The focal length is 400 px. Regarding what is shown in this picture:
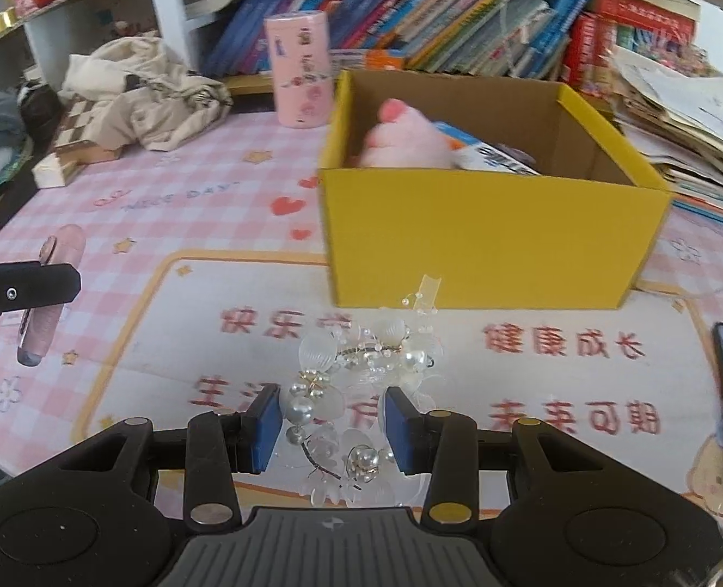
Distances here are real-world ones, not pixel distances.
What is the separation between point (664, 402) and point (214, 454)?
31.1cm

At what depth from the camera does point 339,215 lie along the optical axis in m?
0.243

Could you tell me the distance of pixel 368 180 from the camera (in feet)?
0.736

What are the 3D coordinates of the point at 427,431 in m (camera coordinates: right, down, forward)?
(0.016, 0.033, 0.095)

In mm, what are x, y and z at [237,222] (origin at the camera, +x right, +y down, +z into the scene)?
(-123, -72, 389)

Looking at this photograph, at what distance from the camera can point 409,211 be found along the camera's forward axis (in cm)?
23.9

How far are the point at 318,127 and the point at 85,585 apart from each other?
574 mm

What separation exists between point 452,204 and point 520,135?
0.243 m

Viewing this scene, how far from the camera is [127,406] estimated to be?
0.249 metres

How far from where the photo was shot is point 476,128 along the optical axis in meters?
0.403

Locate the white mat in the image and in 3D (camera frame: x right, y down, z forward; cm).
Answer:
[453,351], at (6.4, 4.0, 27.8)

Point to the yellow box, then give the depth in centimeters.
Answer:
[485, 231], 24.7 centimeters

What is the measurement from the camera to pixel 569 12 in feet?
1.543

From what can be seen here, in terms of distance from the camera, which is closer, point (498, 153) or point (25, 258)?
point (498, 153)

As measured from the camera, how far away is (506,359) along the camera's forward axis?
272 mm

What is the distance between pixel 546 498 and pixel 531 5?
69.0 cm

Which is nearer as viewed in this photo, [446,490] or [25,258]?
[446,490]

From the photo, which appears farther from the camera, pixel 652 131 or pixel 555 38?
pixel 555 38

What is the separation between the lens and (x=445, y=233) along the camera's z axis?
25.0cm
